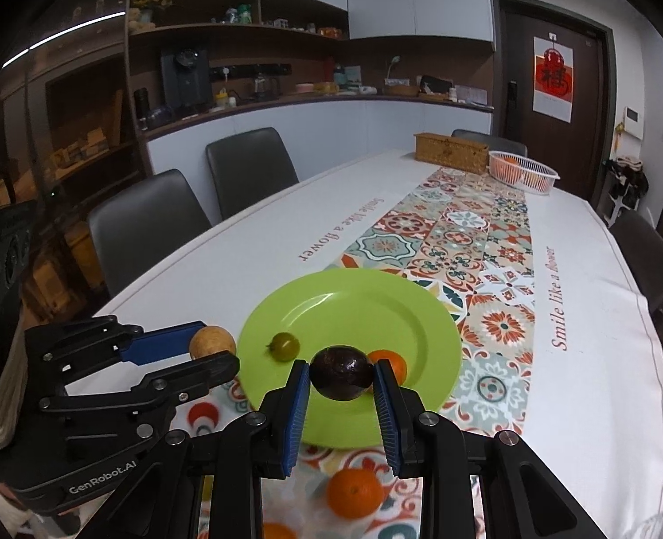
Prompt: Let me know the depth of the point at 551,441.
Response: It's 149 mm away.

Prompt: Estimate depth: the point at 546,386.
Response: I'd estimate 197 mm.

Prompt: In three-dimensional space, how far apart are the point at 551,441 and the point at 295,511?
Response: I get 231 mm.

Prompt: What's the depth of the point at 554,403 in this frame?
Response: Approximately 179 mm.

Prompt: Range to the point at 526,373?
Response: Approximately 216 mm.

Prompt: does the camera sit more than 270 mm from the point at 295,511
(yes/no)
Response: no

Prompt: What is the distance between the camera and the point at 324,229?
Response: Somewhere near 486 mm.

